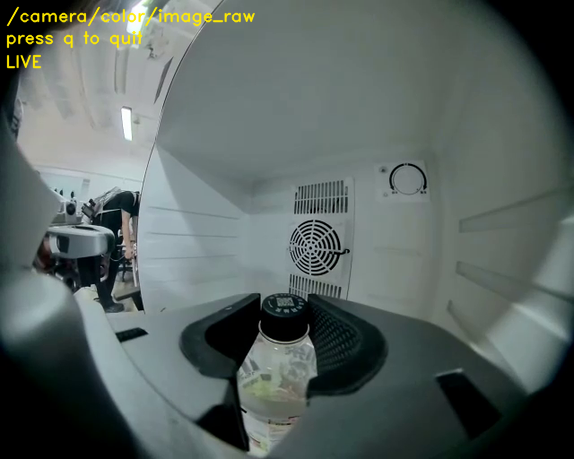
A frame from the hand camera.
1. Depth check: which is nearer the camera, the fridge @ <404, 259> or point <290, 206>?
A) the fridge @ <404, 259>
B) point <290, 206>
A
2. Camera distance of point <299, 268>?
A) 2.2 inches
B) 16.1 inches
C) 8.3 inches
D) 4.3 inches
C
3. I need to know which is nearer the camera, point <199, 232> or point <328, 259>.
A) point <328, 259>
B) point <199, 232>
A
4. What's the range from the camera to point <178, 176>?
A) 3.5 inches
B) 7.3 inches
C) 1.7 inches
B
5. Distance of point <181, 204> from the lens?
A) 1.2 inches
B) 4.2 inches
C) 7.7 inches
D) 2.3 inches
C
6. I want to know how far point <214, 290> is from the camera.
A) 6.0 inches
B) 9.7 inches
B
